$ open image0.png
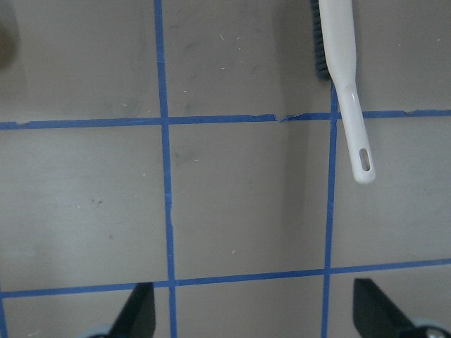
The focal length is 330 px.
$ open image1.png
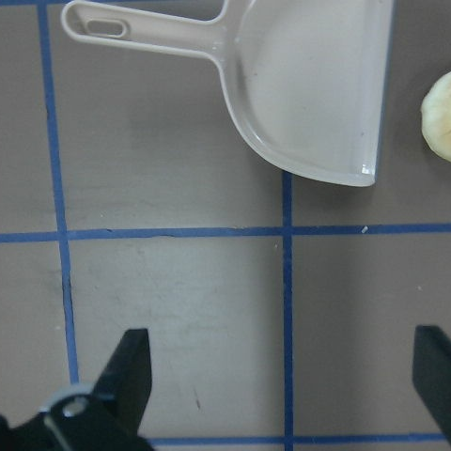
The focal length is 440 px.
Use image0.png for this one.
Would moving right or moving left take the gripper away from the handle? left
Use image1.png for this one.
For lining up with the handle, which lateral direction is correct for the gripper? left
